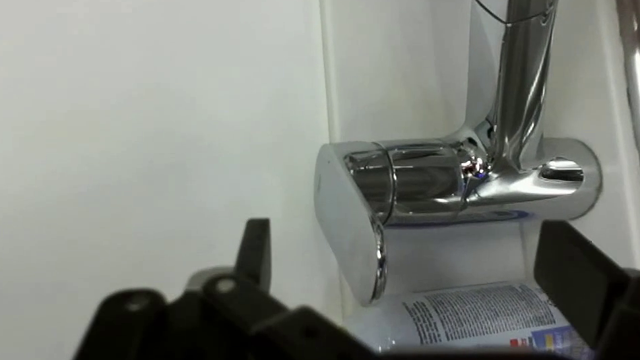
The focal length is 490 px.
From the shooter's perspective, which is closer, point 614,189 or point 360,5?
point 614,189

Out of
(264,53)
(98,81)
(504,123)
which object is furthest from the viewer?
(264,53)

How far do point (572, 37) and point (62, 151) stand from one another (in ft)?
1.16

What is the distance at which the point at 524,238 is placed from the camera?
0.40 meters

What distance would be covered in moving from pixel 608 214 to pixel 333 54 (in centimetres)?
22.0

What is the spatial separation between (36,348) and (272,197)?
173mm

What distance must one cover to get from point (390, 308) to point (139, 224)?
16.9 centimetres

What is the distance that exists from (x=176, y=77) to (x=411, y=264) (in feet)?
0.71

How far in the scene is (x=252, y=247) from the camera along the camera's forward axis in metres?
0.14

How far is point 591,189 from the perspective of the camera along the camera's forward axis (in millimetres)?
338

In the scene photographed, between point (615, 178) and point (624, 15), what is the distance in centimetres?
11.2

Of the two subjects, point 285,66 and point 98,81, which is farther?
point 285,66

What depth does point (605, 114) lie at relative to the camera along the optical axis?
0.34m

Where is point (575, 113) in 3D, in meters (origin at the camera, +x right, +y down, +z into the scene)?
(0.180, -0.047, 0.354)

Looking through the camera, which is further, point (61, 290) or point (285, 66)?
point (285, 66)

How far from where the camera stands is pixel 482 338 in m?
0.30

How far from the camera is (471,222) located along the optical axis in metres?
0.32

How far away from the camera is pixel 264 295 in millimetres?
113

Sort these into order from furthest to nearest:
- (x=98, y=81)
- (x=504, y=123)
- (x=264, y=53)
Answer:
(x=264, y=53), (x=98, y=81), (x=504, y=123)

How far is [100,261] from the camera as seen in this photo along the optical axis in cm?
30.9

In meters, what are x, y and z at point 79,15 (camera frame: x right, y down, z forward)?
(-0.159, -0.108, 0.323)

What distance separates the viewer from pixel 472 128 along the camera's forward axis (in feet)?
1.04

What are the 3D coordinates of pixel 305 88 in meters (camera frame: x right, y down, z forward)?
(-0.011, -0.068, 0.370)
